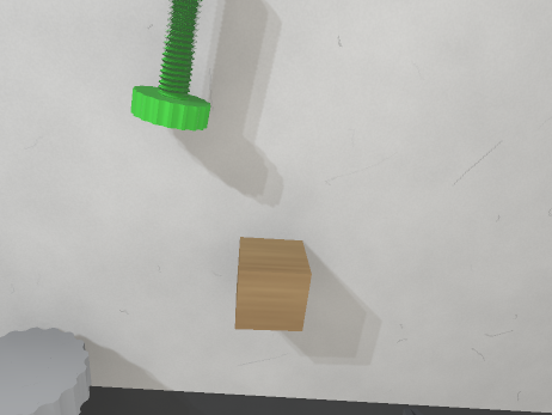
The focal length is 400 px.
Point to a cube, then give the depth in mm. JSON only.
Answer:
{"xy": [271, 285], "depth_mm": 141}

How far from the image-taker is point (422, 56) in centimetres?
14.0

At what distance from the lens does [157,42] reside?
0.435ft

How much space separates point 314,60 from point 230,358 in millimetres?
136

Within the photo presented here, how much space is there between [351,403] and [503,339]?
84 millimetres

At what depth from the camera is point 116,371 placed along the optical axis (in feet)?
0.608

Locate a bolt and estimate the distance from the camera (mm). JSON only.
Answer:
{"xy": [179, 53], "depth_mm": 120}

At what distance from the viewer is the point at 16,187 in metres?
0.148

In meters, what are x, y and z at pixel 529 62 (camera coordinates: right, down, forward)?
(0.090, -0.051, 0.143)

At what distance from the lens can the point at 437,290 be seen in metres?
0.179

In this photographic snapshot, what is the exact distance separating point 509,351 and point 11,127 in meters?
0.239

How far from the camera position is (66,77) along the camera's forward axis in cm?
13.5

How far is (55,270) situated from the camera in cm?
16.2

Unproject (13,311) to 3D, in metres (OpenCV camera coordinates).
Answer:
(-0.112, 0.045, 0.169)

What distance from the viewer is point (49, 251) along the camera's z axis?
0.159 m
